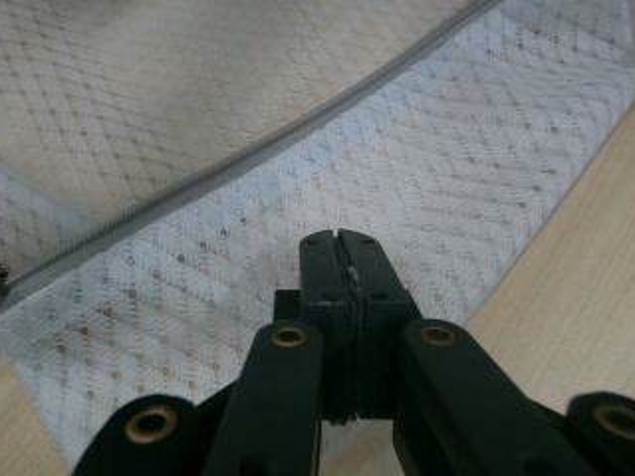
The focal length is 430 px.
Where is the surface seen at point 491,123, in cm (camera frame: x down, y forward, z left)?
(-3.7, 14.2, -5.7)

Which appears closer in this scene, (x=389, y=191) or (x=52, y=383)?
(x=52, y=383)

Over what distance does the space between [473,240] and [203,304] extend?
77 millimetres

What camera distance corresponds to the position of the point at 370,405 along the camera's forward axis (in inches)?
2.88

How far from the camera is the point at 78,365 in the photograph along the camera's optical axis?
0.305 ft

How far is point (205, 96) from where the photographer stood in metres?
0.140

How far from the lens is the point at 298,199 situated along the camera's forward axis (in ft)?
0.401

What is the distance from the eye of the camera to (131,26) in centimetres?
14.7

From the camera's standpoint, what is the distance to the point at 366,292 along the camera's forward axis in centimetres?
7.2

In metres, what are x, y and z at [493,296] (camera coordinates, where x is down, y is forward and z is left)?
(0.016, 0.119, -0.048)

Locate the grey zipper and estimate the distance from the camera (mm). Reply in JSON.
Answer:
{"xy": [209, 179], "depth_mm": 122}

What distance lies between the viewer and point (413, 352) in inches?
2.41

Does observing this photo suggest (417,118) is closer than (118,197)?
No

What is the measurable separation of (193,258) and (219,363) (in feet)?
0.086

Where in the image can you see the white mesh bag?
[437,169]

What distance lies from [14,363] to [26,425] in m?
0.014

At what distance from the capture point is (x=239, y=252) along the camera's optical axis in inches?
4.22

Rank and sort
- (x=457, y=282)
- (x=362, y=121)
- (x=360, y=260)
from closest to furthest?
(x=360, y=260), (x=457, y=282), (x=362, y=121)
